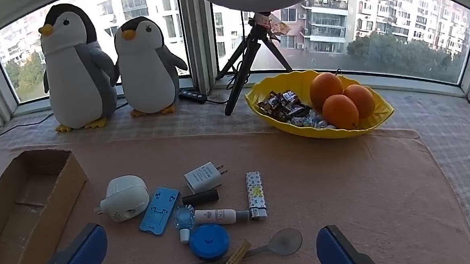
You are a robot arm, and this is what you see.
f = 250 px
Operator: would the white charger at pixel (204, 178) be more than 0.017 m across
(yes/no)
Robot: Yes
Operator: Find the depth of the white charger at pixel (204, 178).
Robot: The camera is 0.365 m from the white charger at pixel (204, 178).
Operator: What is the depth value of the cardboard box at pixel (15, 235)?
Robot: Roughly 0.327 m.
